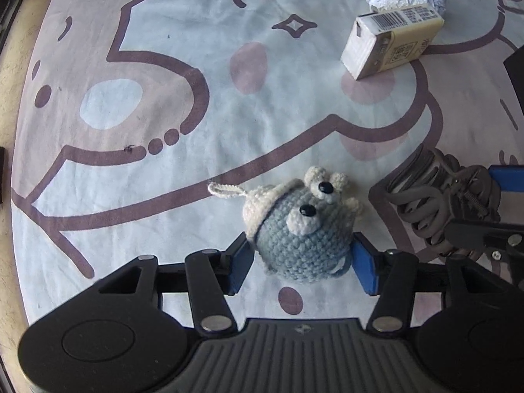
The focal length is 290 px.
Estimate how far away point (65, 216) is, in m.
0.172
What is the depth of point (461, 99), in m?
0.231
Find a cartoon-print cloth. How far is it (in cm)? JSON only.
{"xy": [185, 61], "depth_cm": 20.7}
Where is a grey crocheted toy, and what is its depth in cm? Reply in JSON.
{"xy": [299, 225], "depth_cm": 13.0}
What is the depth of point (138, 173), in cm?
18.5
